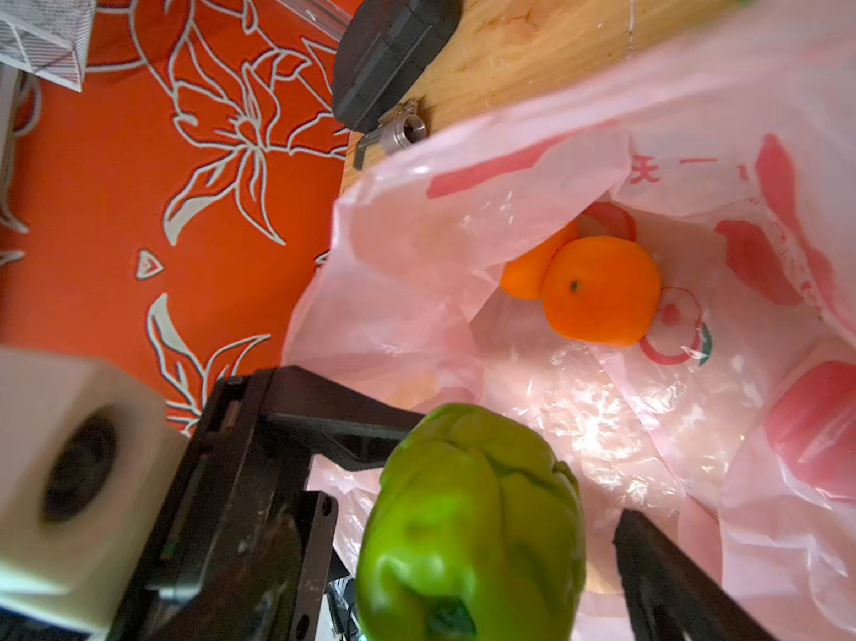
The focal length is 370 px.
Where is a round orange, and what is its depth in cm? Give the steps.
Pixel: (601, 290)
Edge pixels: (544, 280), (658, 298)
Size in the image = √((658 − 544)² + (298 − 280)²) = 115 px
Real size ≈ 7.2 cm
Depth = focal length × real size ÷ size in the image = 370 × 7.2 ÷ 115 = 23.2 cm
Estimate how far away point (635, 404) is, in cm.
25.6
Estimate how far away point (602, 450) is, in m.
0.269
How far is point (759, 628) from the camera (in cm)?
6.1
